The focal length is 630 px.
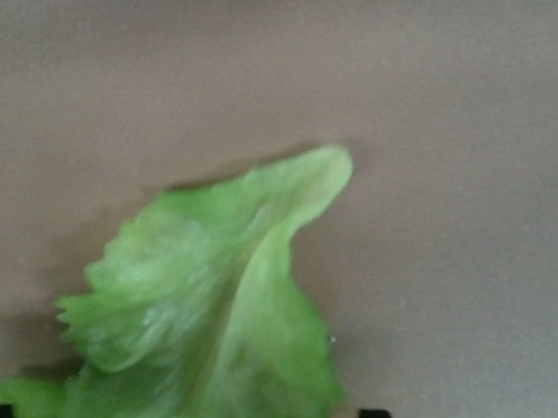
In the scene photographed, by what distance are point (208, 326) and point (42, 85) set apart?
0.06 m

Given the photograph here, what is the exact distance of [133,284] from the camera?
129 mm

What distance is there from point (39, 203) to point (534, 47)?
0.335ft

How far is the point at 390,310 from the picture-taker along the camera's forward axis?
0.15m

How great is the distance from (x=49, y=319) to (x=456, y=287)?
96 millimetres

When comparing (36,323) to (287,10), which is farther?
(36,323)

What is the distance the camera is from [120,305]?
0.13 meters

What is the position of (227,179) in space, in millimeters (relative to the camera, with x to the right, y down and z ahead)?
(-11, -6, 129)

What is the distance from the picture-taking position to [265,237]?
0.13 metres

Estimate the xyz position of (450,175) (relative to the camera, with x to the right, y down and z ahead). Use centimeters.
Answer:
(3.5, -0.7, 13.2)

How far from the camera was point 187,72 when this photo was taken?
0.12 m

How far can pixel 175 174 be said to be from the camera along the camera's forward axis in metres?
0.13

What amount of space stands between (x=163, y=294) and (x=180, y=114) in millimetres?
38

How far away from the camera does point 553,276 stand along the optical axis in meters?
0.15

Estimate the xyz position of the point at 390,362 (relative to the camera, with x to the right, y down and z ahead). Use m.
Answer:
(0.028, 0.038, 0.160)

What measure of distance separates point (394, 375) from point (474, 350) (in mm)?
20

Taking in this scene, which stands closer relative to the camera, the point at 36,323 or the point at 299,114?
the point at 299,114

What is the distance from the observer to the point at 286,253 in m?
0.13

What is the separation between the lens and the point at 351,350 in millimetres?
157

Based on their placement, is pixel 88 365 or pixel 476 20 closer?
pixel 476 20
